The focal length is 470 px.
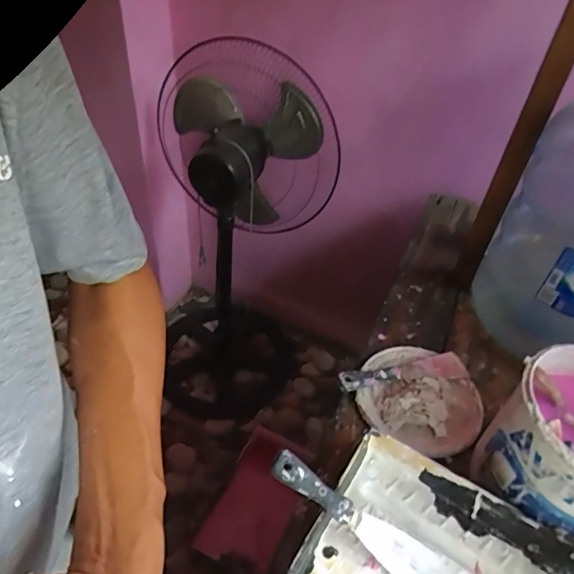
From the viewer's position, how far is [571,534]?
50.8cm

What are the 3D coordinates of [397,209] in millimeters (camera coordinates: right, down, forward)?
(260, -183, 1114)

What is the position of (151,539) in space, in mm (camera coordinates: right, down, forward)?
(-80, 149, 277)

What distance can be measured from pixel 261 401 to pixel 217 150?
893 millimetres

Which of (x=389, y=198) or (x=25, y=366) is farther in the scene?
(x=389, y=198)

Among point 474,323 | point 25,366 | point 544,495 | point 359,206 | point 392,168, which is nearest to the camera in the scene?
point 25,366

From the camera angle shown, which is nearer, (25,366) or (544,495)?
(25,366)

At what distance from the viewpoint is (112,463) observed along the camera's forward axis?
0.981ft

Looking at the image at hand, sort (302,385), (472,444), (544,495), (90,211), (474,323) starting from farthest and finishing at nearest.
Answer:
1. (302,385)
2. (474,323)
3. (472,444)
4. (544,495)
5. (90,211)

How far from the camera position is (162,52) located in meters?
1.26

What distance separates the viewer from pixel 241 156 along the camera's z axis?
1.05m

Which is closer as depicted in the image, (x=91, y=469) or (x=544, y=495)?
(x=91, y=469)

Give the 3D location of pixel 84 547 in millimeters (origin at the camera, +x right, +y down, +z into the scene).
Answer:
(-118, 151, 274)

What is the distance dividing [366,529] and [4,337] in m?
0.41

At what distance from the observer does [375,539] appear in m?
0.50

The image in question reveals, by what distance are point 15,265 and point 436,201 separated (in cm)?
102.8

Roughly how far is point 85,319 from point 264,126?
87.1 centimetres

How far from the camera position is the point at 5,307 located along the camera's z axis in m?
0.25

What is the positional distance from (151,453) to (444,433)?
483 mm

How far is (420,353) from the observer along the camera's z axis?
0.77m

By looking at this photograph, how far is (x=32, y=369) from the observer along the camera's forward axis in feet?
0.91

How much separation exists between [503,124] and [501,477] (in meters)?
0.51

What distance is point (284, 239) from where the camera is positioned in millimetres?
1521
